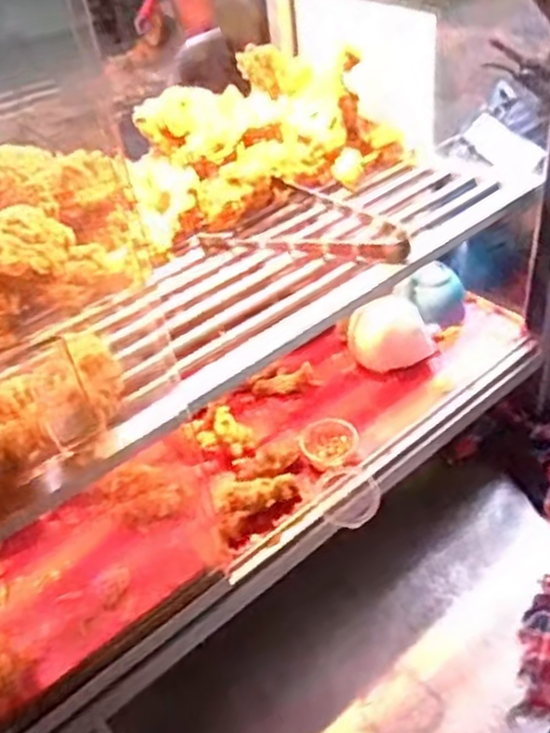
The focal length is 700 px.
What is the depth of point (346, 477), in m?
0.619
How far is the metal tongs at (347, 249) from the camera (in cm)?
65.5
